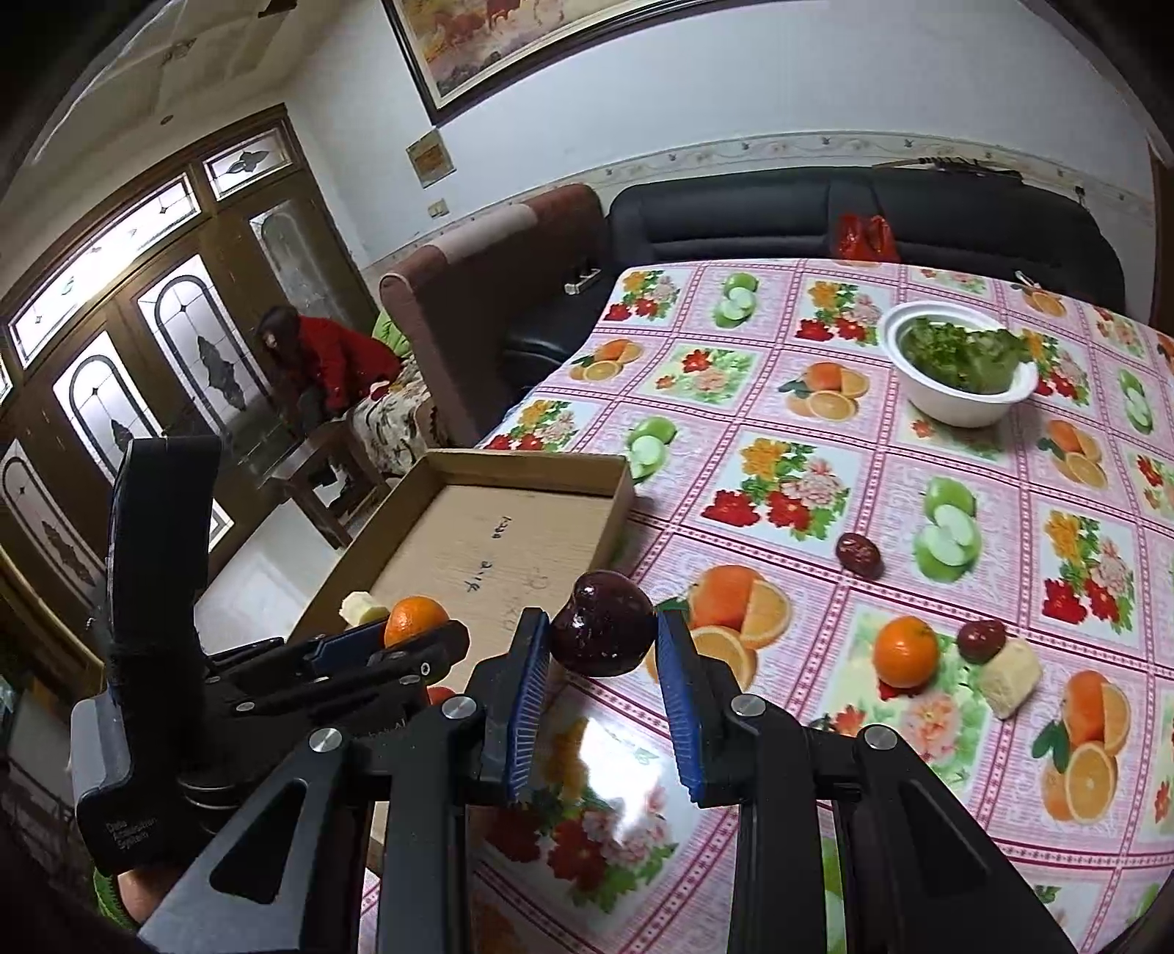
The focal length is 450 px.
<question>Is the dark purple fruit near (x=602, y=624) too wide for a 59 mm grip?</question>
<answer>Nope</answer>
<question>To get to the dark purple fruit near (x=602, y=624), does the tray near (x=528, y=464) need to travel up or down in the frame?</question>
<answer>down</answer>
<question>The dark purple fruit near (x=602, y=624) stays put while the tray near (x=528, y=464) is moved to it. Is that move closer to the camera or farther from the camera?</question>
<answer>closer</answer>
